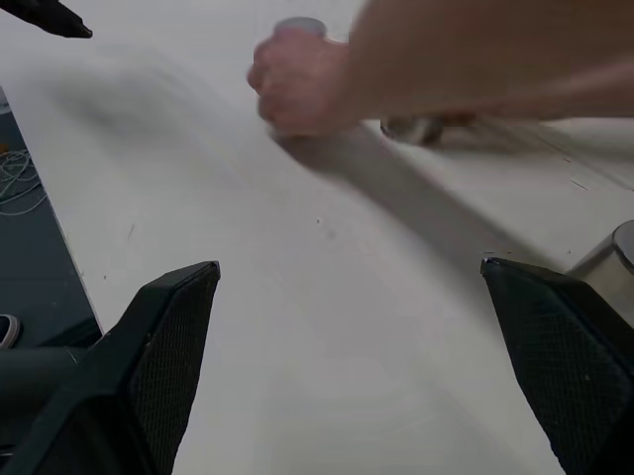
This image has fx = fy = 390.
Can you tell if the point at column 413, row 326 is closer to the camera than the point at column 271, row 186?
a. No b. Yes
b

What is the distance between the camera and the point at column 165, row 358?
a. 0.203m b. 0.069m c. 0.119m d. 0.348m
b

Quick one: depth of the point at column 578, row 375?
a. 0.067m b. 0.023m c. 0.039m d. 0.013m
a

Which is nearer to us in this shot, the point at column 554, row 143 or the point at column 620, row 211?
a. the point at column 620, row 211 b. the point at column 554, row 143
a

